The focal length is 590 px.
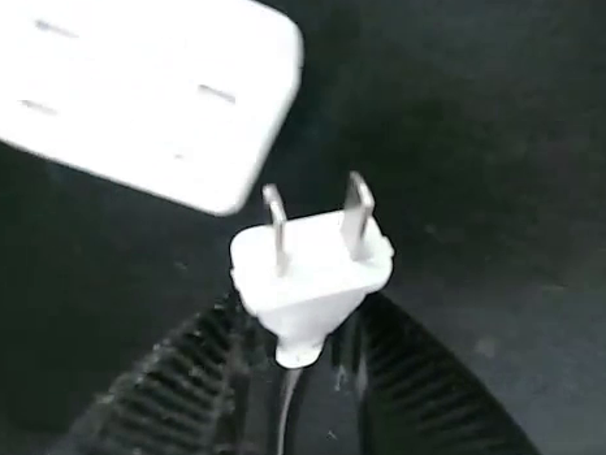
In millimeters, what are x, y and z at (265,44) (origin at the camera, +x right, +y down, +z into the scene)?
(-6, -30, 96)

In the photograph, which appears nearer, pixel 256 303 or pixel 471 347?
pixel 256 303

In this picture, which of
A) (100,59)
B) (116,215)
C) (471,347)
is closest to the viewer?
(100,59)

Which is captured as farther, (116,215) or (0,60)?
(116,215)

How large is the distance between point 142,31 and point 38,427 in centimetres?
12.5

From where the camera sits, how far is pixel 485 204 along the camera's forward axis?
0.383 feet

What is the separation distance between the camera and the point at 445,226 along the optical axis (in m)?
0.121

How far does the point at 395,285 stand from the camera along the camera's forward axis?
0.433 ft

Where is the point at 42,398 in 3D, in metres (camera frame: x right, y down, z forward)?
(-0.069, 0.045, 0.162)

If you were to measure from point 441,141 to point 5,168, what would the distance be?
8.1cm

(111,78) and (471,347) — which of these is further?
(471,347)

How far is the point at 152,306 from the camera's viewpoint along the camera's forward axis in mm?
137

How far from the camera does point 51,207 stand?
0.119 meters

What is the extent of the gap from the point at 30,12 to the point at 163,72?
0.021 metres

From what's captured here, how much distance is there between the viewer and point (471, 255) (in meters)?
0.126

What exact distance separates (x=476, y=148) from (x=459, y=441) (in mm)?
52

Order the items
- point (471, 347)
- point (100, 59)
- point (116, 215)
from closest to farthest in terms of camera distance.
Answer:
point (100, 59), point (116, 215), point (471, 347)

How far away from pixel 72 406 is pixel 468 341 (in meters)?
0.106

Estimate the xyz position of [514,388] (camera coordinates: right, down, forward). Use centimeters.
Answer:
(5.7, 4.3, 15.7)

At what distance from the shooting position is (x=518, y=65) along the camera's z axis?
3.83 inches

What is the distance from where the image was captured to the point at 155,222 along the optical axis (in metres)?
0.121

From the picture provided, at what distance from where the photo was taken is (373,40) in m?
0.095

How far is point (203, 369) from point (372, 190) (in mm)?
46
